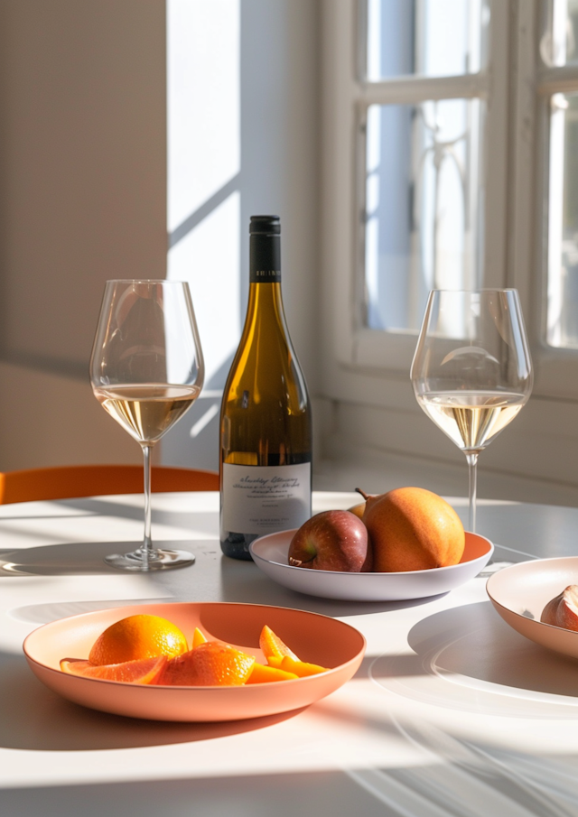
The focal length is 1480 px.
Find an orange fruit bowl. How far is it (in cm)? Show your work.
Pixel: (216, 626)
Edges: (32, 664), (362, 656)
Span in pixels = √((362 - 32)² + (664 - 656)²) = 330 px
True span ≈ 22.2 cm
Distance = focal length · true span / span in pixels = 1480 · 22.2 / 330 = 99.6 cm
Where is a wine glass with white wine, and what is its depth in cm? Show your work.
Pixel: (147, 381)
Edges: (144, 281), (147, 570)
Span in pixels = √((147 - 144)² + (570 - 281)²) = 289 px
True span ≈ 25.3 cm
Distance = focal length · true span / span in pixels = 1480 · 25.3 / 289 = 129.6 cm
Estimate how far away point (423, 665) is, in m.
1.047
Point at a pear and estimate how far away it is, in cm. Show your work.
Pixel: (412, 530)
Edges: (363, 515), (464, 546)
Span in pixels = √((464 - 363)² + (546 - 515)²) = 106 px
True span ≈ 8.5 cm
Distance = focal length · true span / span in pixels = 1480 · 8.5 / 106 = 118.7 cm
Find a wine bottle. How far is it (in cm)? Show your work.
Pixel: (264, 413)
Edges: (250, 557), (269, 216)
Span in pixels = √((269 - 250)² + (557 - 216)²) = 342 px
True span ≈ 31.9 cm
Distance = focal length · true span / span in pixels = 1480 · 31.9 / 342 = 138.0 cm
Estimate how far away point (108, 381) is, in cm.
129.1
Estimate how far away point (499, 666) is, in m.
1.041
